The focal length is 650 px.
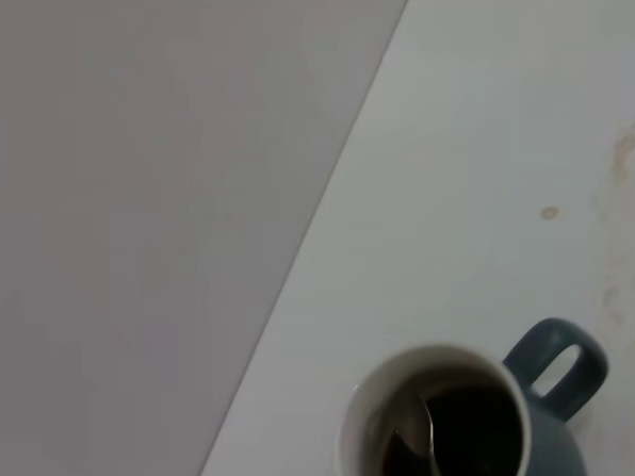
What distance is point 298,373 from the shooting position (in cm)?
40.8

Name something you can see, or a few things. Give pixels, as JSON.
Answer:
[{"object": "cup", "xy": [565, 463]}]

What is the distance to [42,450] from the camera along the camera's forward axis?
310 mm

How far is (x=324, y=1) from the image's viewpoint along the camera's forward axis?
0.465m

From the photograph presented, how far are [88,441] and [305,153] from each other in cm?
23.7

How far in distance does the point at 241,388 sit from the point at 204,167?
0.147 metres

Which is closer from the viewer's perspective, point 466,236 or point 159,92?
point 159,92

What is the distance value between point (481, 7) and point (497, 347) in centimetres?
29.2

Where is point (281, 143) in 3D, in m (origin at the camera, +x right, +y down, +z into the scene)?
(-0.024, -0.064, 0.440)

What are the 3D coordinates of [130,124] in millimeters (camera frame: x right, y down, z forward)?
(-96, -59, 335)

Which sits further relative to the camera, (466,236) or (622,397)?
(466,236)

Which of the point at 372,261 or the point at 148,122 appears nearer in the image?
the point at 148,122

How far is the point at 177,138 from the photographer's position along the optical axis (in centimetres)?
36.2

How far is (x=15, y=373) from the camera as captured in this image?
29.4 centimetres

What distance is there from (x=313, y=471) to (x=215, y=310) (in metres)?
0.111

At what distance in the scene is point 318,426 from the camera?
382 mm

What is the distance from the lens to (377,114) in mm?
508

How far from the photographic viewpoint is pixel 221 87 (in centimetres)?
38.7
